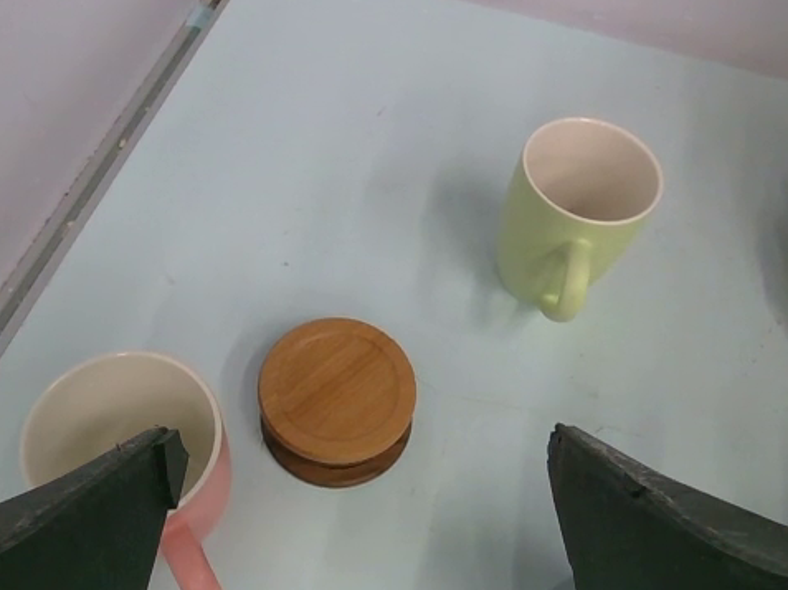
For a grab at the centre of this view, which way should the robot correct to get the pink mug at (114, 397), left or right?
Left
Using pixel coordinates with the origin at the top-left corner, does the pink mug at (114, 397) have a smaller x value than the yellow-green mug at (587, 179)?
Yes
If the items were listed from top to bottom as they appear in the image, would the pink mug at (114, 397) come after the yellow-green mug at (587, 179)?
Yes
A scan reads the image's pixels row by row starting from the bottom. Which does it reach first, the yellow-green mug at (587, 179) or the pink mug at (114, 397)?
The pink mug
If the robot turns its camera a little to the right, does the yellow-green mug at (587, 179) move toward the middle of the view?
Yes
